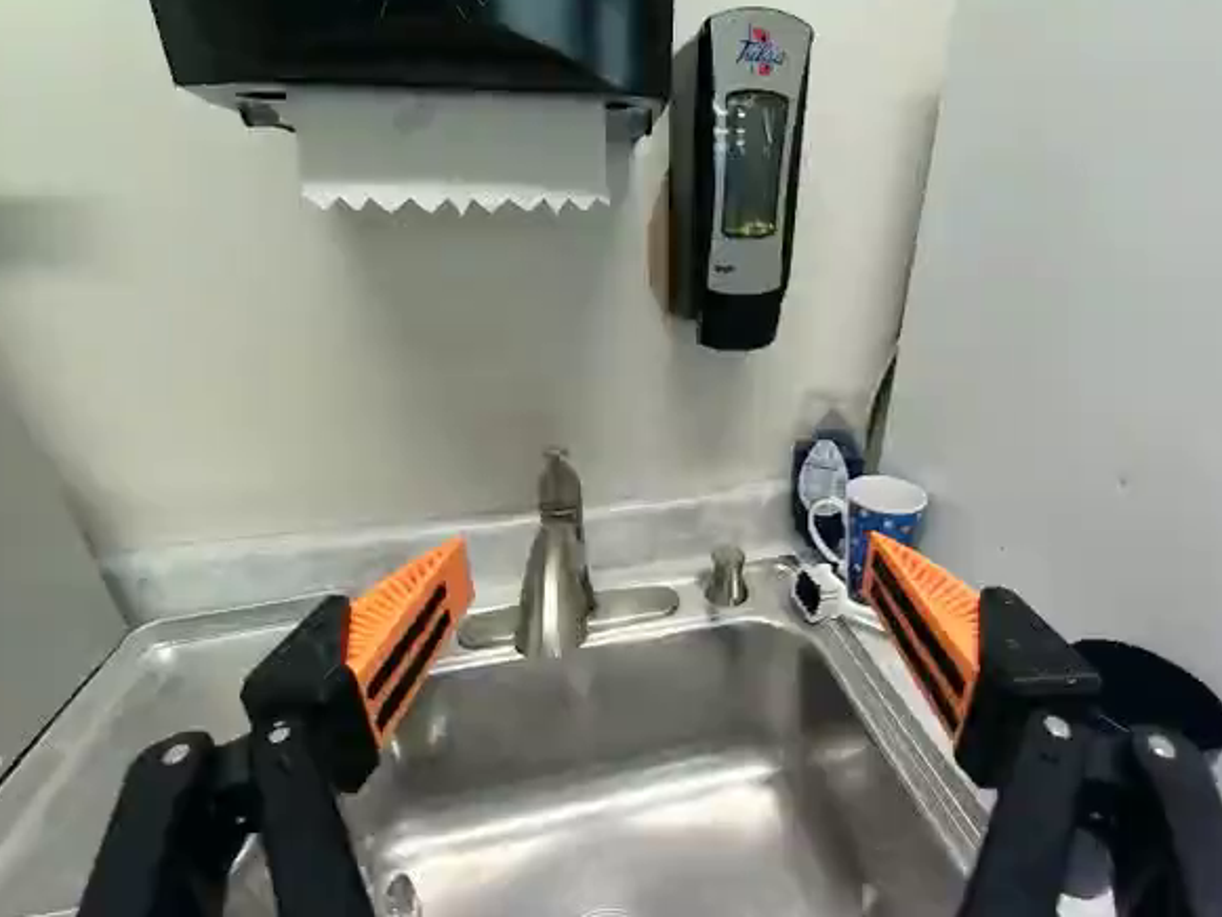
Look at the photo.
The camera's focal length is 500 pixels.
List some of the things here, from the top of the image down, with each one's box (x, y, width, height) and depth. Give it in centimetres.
white paper towel: [284, 90, 324, 122]; 32.4 cm
dish soap bottle: [791, 398, 73, 149]; 63.3 cm
metal faucet: [513, 448, 84, 210]; 35.5 cm
blue mug: [808, 475, 120, 124]; 57.0 cm
stainless steel sink: [345, 564, 633, 353]; 61.9 cm

